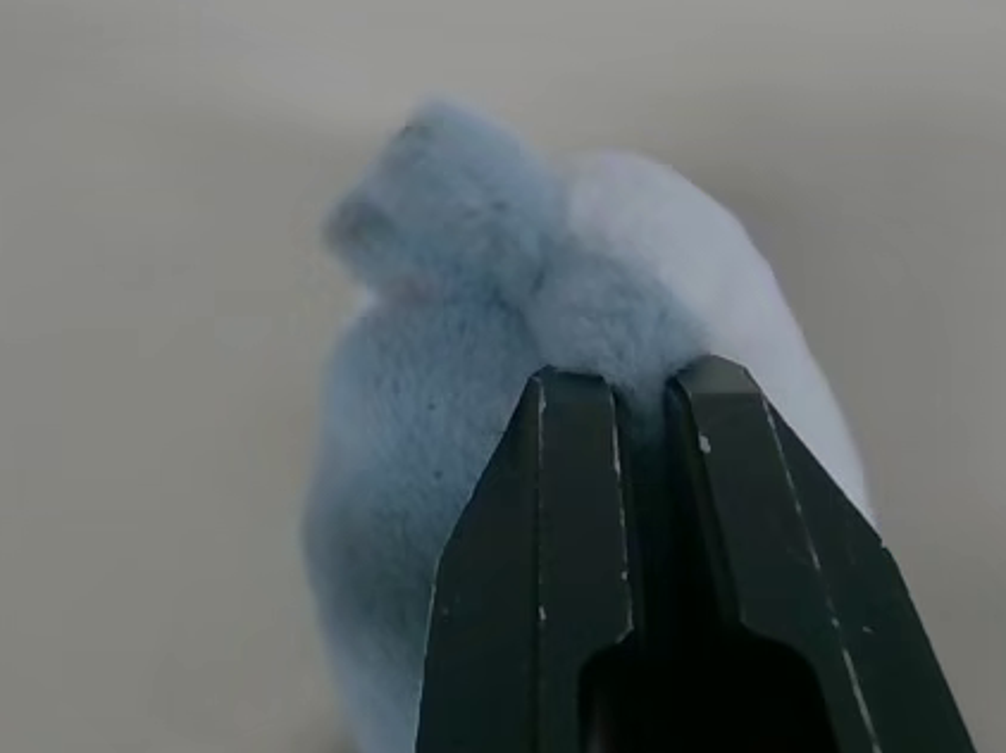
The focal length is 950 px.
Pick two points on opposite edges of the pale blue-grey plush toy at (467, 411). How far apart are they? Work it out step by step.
Actual size ≈ 5.7 cm
Endpoints: (309, 503), (753, 247)
Size in pixels = √((753 - 309)² + (503 - 247)²) = 513 px
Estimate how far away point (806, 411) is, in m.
0.103
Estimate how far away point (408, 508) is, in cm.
9.3
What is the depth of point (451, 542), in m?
0.067
